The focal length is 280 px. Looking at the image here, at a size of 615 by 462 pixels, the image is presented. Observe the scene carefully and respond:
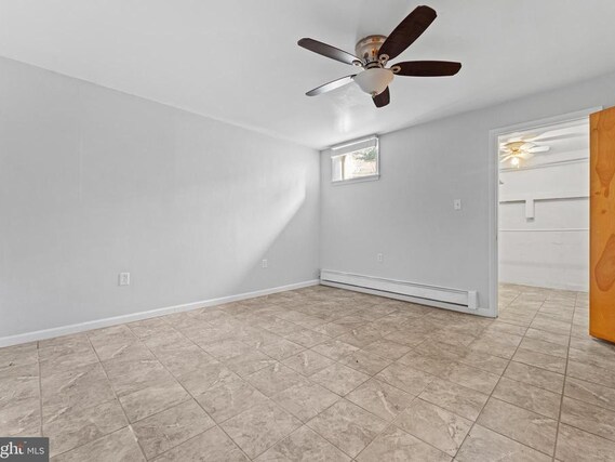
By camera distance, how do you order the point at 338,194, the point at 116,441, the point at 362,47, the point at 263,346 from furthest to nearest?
the point at 338,194 > the point at 263,346 > the point at 362,47 > the point at 116,441

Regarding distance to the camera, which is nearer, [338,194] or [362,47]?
[362,47]

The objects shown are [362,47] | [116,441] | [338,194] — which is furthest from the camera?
[338,194]

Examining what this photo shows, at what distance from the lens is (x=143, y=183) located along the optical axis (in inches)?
124

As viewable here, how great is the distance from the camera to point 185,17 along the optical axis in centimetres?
190

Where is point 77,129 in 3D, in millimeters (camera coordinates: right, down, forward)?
(-2212, -981, 2767)

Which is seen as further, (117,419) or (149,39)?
(149,39)

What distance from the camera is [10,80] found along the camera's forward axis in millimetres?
2479

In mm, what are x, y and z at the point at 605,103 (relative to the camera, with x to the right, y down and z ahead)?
(2768, -1182, 2423)

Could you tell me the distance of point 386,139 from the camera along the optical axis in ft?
13.4

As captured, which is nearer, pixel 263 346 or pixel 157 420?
pixel 157 420

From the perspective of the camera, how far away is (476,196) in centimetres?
316

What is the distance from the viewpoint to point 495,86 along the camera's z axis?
8.70ft

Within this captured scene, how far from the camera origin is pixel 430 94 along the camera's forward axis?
9.31ft

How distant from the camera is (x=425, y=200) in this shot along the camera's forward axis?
11.9ft

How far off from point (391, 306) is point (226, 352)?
217 cm

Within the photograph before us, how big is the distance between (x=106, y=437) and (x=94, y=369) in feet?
2.86

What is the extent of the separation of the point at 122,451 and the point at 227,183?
3.05 m

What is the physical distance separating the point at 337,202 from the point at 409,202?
1326mm

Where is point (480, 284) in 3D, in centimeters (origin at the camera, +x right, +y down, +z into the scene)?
(203, 62, 312)

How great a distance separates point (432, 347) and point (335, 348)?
833 millimetres

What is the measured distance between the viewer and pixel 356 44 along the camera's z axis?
2068mm

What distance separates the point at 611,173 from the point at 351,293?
3164 millimetres
